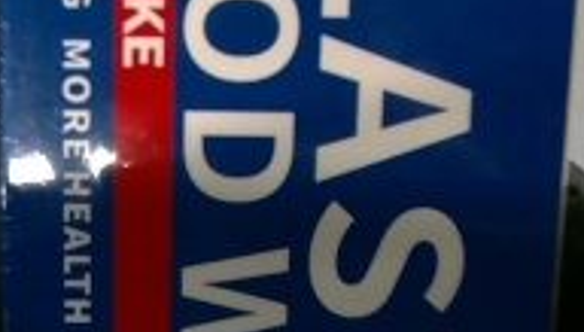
Q1. Looking at this photo, what's the depth of the box at (296, 89)? [centimetres] No need to be exact.
A1. 6

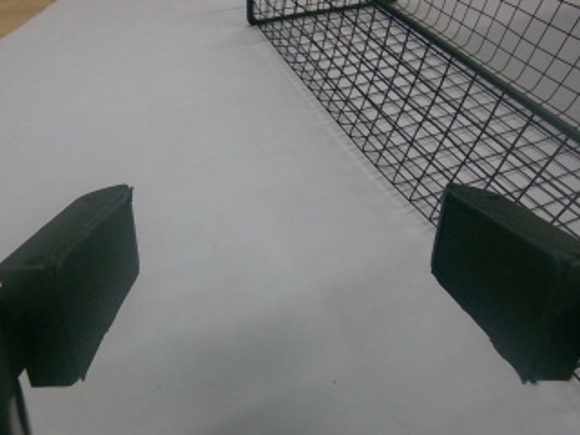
Q2. Looking at this photo, what's the depth of the spot at (82, 249)? [centimetres] No need to be exact.
A2. 7

